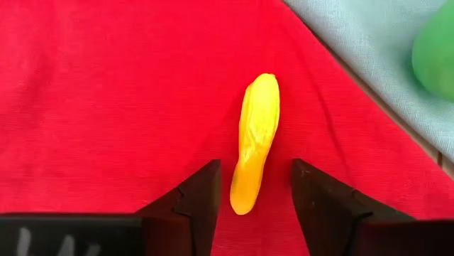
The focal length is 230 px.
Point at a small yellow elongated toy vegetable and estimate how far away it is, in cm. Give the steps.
Pixel: (259, 119)
Edge pixels: (243, 214), (266, 74)
Apparent size = √((266 − 243)² + (214 − 74)²) = 142 px
True size ≈ 6.4 cm
Distance from the camera = focal length × true size ÷ apparent size = 230 × 6.4 ÷ 142 = 10.4 cm
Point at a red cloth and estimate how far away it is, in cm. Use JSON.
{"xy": [128, 73], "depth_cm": 11.3}
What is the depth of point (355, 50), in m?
0.113
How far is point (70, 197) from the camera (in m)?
0.102
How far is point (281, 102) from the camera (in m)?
0.110
